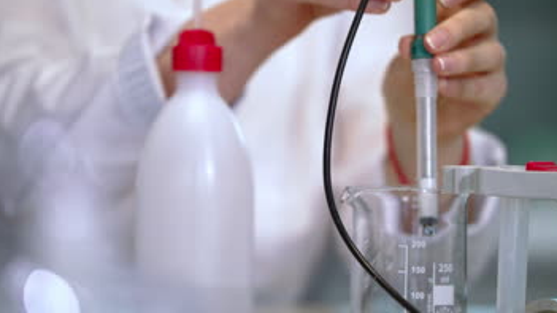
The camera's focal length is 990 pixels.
Does the camera see the spot at pixel (256, 50) at a greater distance than the glass electrode probe?
Answer: yes
How far back from the lens is the green probe cap at (424, 15)? Round it.
Answer: Somewhere near 61 centimeters.
i need the depth for the red bottle cap at (197, 51)
Round it.
Answer: About 62 centimeters from the camera.
